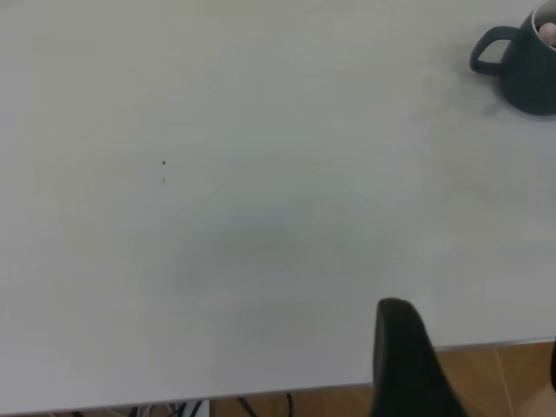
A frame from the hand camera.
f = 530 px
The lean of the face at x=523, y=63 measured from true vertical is 2°.
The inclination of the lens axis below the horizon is 64°.
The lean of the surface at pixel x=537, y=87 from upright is 0°.
